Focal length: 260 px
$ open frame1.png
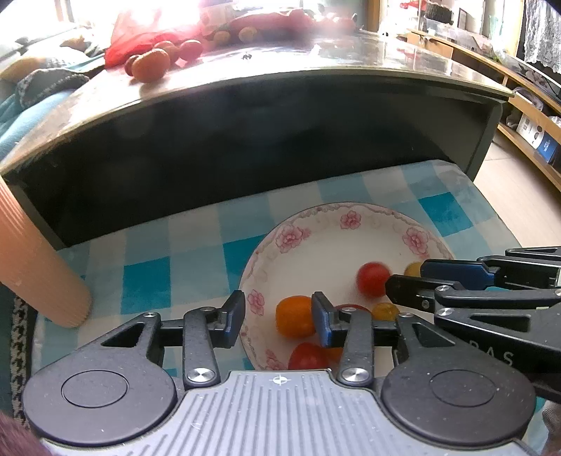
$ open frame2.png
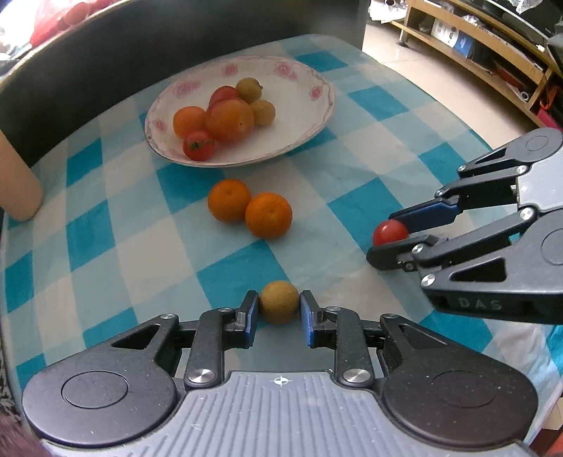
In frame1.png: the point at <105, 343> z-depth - 7.0 centimetres
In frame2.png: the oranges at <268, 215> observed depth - 17.5 centimetres
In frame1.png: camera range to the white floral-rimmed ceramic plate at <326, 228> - 23.7 centimetres
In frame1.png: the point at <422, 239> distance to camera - 21.2 centimetres
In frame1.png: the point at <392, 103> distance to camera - 22.3 centimetres
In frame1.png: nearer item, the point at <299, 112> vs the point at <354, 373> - The point at <354, 373>
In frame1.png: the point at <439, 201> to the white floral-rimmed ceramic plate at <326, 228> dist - 15.9 centimetres
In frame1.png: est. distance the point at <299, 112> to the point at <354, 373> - 21.2 centimetres
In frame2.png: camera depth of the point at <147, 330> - 8.5 centimetres
